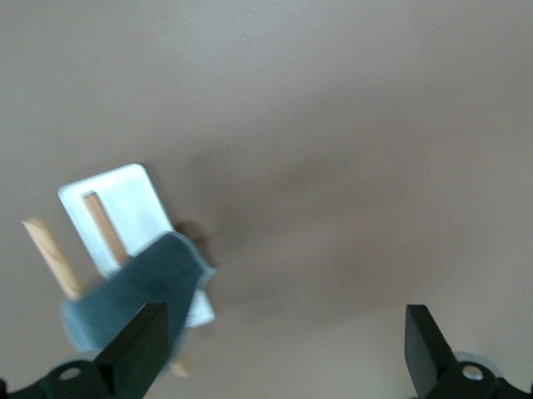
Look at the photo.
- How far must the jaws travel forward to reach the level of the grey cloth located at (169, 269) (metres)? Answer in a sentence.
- Ignoring sideways offset, the grey cloth is ahead of the fingertips along the gripper's axis by 0.258 meters.
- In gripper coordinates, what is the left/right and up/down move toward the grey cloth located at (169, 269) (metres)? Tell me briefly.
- Move the gripper 0.145 meters left and 0.079 meters down.
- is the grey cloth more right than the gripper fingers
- No
